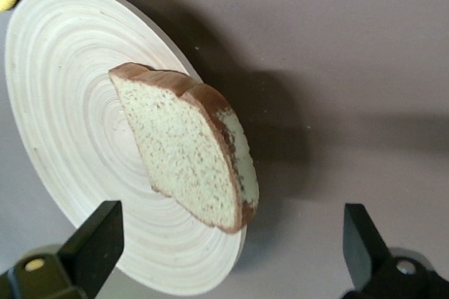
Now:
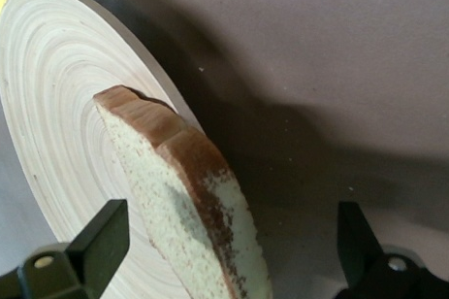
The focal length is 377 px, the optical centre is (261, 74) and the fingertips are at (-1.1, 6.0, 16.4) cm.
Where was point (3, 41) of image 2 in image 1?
[16, 29]
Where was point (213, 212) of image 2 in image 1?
[223, 133]
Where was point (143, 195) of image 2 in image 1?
[153, 144]
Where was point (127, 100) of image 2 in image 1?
[142, 71]
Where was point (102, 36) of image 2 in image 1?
[119, 22]
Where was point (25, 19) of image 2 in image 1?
[43, 10]
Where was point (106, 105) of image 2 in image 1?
[124, 75]
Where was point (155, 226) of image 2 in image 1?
[163, 168]
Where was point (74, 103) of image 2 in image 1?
[79, 81]
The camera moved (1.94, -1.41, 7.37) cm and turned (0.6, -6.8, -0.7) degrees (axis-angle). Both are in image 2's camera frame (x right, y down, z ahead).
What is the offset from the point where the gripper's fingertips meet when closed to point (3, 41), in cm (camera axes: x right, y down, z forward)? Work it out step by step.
Same point in image 1: (16, 29)
Lens distortion: small
With the camera's turn undone = (16, 29) rotated by (-0.6, 6.8, 0.7) degrees = (76, 33)
Shift in x = 76 - 3 = 73 px
Pixels from centre = 76 - 261 = -185 px
Depth = (focal length × move right - pixels from centre × move ahead) / shift = (377 × 1.94 - (-185) × 7.37) / 73 = (731.38 - (-1363.45)) / 73 = 2094.83 / 73 = 28.7 cm
Right of the camera ≈ -20.0 cm
Down from the camera ≈ -2.6 cm
Offset = (right, down, depth) - fingertips = (-20.0, -2.6, 28.7) - (-1.1, 6.0, 16.4) = (-18.9, -8.6, 12.3) cm
Would the fingertips close on that exact spot? no
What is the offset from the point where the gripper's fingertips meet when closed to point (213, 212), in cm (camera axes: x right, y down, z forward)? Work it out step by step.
Same point in image 1: (223, 133)
Lens distortion: small
With the camera's turn undone = (223, 133) rotated by (-0.6, 6.8, 0.7) degrees = (267, 137)
Shift in y = 137 - 212 = -75 px
Pixels from centre = 137 - 74 = 63 px
Depth = (focal length × move down - pixels from centre × move ahead) / shift = (377 × (-1.41) - 63 × 7.37) / (-75) = (-531.57 - 464.31) / (-75) = -995.88 / (-75) = 13.3 cm
Right of the camera = (x - centre x) × depth / focal length = (213 - 261) × 13.3 / 377 = -1.7 cm
Down from the camera = (y - centre y) × depth / focal length = (212 - 74) × 13.3 / 377 = 4.9 cm
Offset = (right, down, depth) - fingertips = (-1.7, 4.9, 13.3) - (-1.1, 6.0, 16.4) = (-0.6, -1.1, -3.1) cm
Would the fingertips close on that exact spot? maybe
